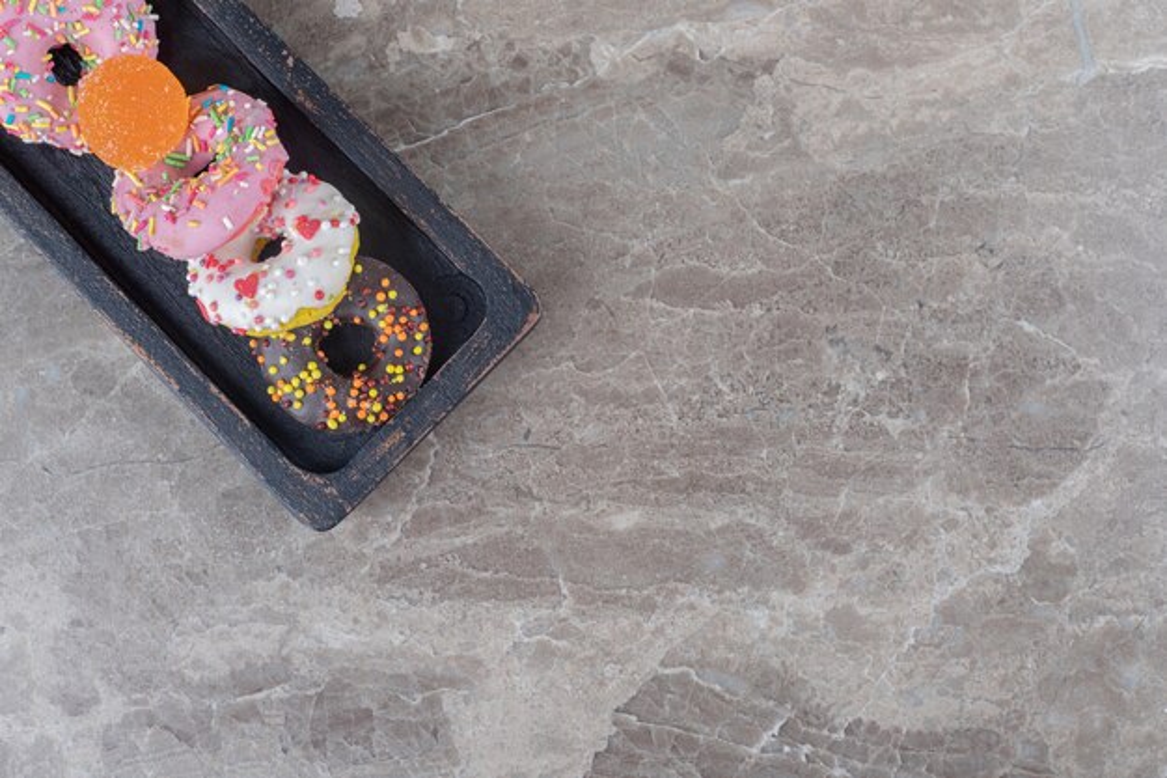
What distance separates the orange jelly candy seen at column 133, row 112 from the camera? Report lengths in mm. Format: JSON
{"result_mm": 538}
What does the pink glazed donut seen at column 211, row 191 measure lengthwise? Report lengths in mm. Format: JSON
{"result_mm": 62}
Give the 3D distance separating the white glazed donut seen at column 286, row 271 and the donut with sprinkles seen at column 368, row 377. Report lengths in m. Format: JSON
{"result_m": 0.048}
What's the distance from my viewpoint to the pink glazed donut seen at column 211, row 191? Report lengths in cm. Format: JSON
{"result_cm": 54.6}
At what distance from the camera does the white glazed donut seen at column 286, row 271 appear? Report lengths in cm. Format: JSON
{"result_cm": 54.9}
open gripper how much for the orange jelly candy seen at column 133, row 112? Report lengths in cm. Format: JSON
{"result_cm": 3.7}
